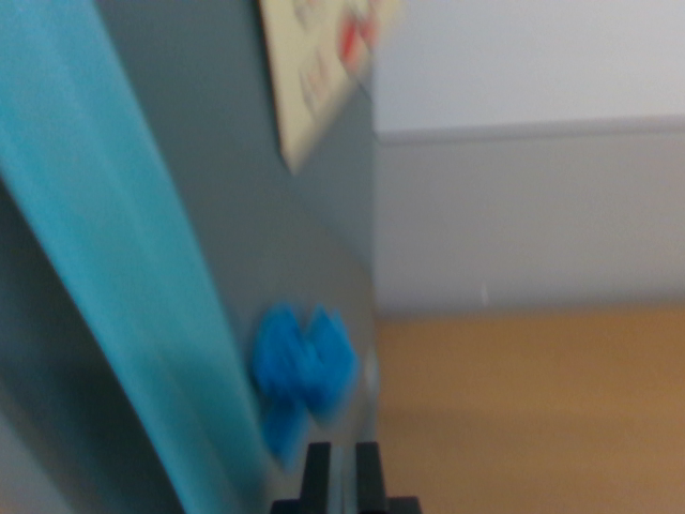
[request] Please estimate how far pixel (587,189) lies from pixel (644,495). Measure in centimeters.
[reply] 21.0 cm
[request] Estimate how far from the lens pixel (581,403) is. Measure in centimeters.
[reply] 44.8 cm
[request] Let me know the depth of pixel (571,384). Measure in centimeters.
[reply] 45.7 cm
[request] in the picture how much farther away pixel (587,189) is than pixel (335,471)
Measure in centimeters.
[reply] 34.5 cm
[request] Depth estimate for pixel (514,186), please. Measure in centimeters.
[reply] 47.3 cm
